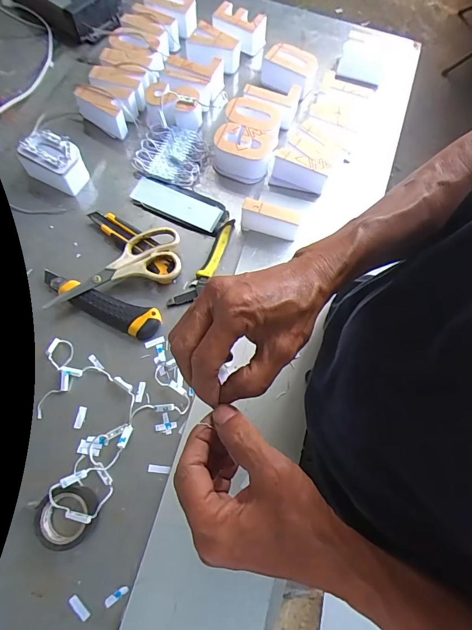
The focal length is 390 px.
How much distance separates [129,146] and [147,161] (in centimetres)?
5.7

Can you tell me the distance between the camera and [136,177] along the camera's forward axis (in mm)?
582

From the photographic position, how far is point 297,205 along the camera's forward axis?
1.942 feet

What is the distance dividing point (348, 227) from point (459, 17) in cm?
263.3

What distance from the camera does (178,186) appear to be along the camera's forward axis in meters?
0.576

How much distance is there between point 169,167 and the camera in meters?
0.579

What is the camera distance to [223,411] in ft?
0.913

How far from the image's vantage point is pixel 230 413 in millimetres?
276

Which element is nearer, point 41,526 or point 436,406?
point 436,406

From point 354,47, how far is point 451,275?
61.9 centimetres

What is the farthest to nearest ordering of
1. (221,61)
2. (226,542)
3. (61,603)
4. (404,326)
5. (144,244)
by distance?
(221,61) → (144,244) → (61,603) → (404,326) → (226,542)

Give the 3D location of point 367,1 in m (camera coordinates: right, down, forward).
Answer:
(0.725, -1.719, 2.119)

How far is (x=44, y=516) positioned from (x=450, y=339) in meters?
0.422

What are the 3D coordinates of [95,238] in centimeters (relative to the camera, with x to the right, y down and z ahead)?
(-19.9, -10.8, 54.3)

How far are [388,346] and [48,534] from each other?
15.18 inches

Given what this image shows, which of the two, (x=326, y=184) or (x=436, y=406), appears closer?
(x=436, y=406)

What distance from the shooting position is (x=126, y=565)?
40.7 cm

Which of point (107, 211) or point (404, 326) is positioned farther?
point (107, 211)

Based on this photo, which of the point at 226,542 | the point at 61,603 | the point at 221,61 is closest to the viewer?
the point at 226,542

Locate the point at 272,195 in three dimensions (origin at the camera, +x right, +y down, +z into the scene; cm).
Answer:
(5.7, -18.3, 59.2)

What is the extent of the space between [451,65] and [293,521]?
2344 millimetres

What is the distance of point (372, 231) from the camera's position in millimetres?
310

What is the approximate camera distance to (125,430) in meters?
0.443
